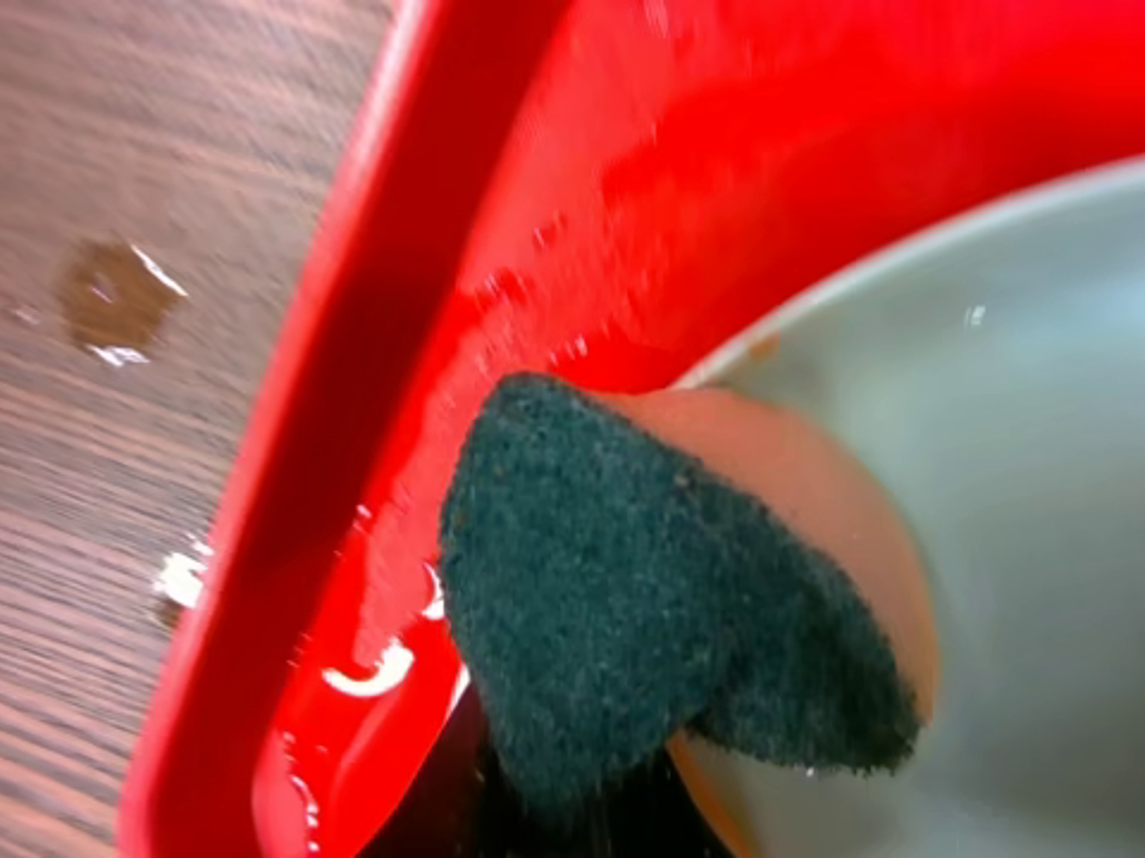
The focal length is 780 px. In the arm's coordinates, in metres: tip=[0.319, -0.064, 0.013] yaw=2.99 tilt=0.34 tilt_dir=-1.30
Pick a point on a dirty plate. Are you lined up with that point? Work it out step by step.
Dirty plate: pixel (1053, 361)
Going straight down, the gripper lands at: (566, 638)
Error right in the image ≈ 0.060 m
Error up in the image ≈ 0.043 m
Image right, in the arm's axes = (cos(yaw), sin(yaw)) = (cos(2.99), sin(2.99)) = (-0.989, 0.151)
Image up, in the arm's axes = (-sin(yaw), cos(yaw)) = (-0.151, -0.989)
Move = error right × image right + error up × image up = 0.060 × (-0.989, 0.151) + 0.043 × (-0.151, -0.989) = (-0.066, -0.033) m
New position = tip + move = (0.319, -0.064) + (-0.066, -0.033) = (0.253, -0.097) m
Distance to move = √((-0.066)² + (-0.033)²) = 0.074 m
Lined up (within 0.02 m)? 0.074 ≥ 0.02, so no
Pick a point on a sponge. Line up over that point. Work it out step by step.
Sponge: pixel (654, 618)
Going straight down, the gripper lands at: (566, 638)
Error right in the image ≈ 0.013 m
Error up in the image ≈ 0.022 m
Image right, in the arm's axes = (cos(yaw), sin(yaw)) = (cos(2.99), sin(2.99)) = (-0.989, 0.151)
Image up, in the arm's axes = (-sin(yaw), cos(yaw)) = (-0.151, -0.989)
Move = error right × image right + error up × image up = 0.013 × (-0.989, 0.151) + 0.022 × (-0.151, -0.989) = (-0.016, -0.020) m
New position = tip + move = (0.319, -0.064) + (-0.016, -0.020) = (0.303, -0.084) m
Distance to move = √((-0.016)² + (-0.020)²) = 0.026 m
Lined up already (within 0.02 m)? 0.026 ≥ 0.02, so no
